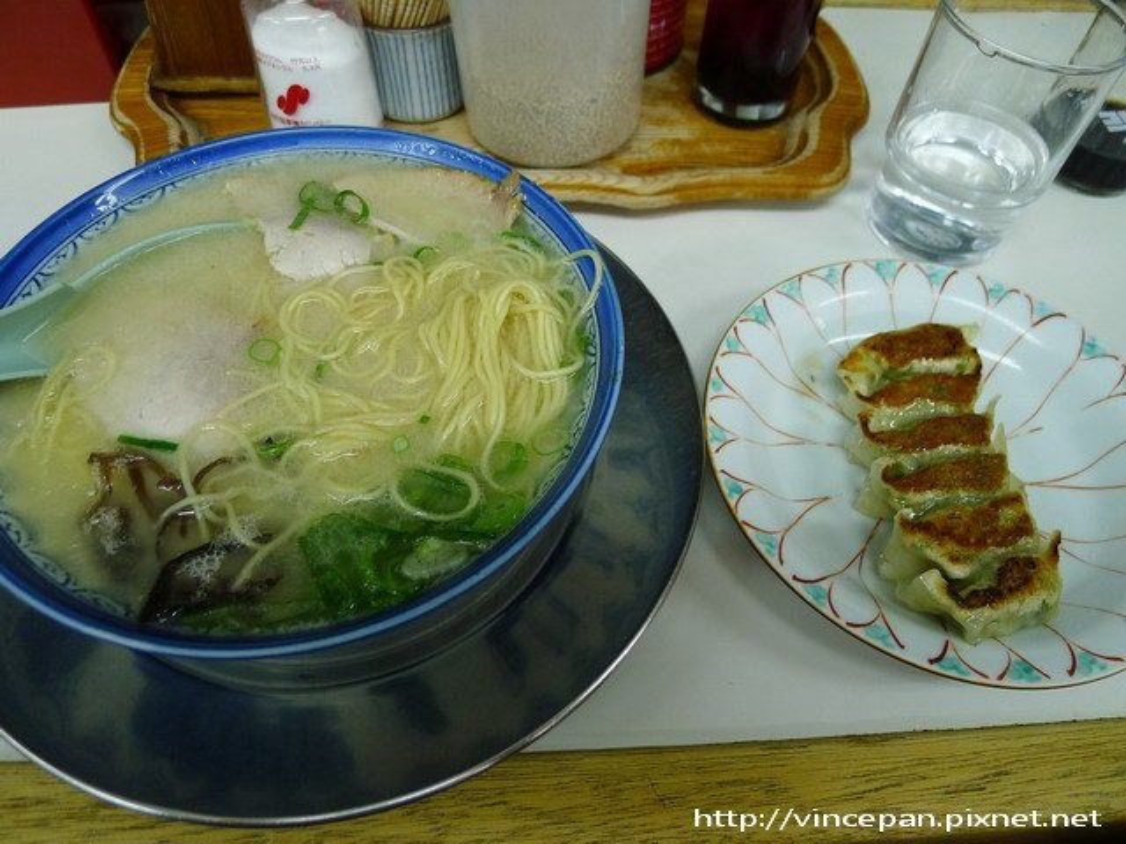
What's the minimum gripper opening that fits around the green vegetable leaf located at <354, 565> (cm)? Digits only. 4.1
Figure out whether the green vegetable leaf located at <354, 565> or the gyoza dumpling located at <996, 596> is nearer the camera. green vegetable leaf
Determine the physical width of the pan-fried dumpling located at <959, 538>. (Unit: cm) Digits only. 3.3
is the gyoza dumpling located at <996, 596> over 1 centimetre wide Yes.
